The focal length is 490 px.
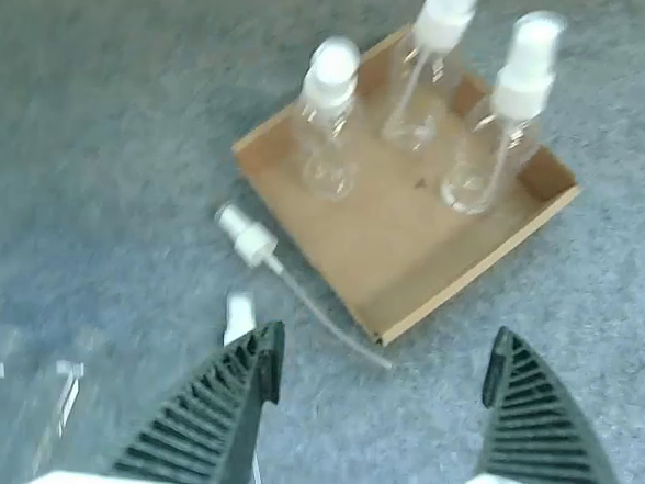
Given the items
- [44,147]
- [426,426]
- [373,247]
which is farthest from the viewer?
[44,147]

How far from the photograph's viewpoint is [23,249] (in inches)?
13.51

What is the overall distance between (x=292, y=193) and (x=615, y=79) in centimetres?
24.7

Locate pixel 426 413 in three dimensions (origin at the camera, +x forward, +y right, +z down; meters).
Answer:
(0.302, 0.063, 0.104)

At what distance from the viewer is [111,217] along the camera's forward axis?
1.138 ft

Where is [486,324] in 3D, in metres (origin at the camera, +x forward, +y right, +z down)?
(0.315, 0.105, 0.052)

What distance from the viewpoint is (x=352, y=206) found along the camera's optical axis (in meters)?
0.336

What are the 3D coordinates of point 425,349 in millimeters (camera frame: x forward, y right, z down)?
(312, 65, 68)

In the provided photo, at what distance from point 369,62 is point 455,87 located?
5.9 centimetres

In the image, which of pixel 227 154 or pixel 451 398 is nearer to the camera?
pixel 451 398

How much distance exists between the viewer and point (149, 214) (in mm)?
346

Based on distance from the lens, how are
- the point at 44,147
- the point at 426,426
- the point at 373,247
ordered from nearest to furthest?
the point at 426,426 → the point at 373,247 → the point at 44,147

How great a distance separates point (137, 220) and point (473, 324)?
0.776ft

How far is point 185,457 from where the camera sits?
0.084 meters

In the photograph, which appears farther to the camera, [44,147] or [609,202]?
[44,147]

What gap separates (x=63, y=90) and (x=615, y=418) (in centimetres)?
44.2

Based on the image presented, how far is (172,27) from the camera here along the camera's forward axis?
0.391 meters

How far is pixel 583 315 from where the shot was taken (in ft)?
1.027

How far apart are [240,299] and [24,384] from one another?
5.74 inches

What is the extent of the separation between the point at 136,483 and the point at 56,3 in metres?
0.443

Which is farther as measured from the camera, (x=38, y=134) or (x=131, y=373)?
(x=38, y=134)

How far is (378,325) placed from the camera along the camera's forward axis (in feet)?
1.026

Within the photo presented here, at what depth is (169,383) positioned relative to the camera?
12.30 inches
